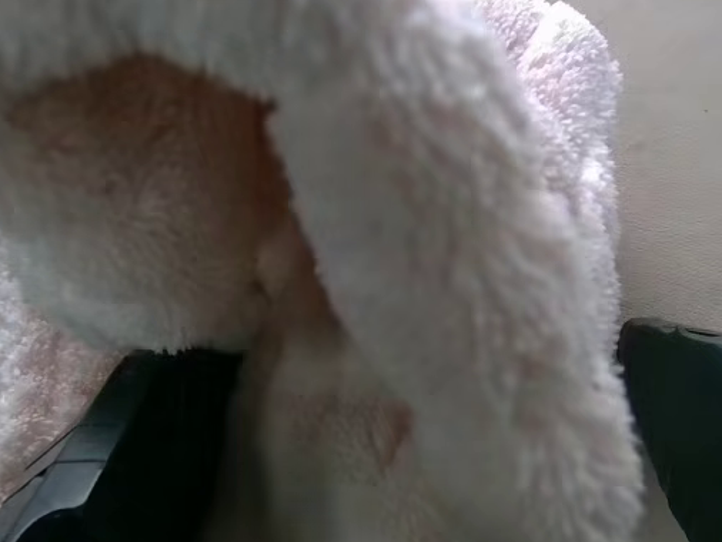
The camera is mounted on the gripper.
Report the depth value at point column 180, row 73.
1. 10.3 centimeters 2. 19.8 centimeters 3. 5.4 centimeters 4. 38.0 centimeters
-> 3
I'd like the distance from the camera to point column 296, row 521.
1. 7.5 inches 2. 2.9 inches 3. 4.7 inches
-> 2
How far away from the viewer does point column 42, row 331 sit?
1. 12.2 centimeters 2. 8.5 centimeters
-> 2
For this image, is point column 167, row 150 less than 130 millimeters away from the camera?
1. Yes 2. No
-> 1
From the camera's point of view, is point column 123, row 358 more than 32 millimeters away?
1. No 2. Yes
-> 2
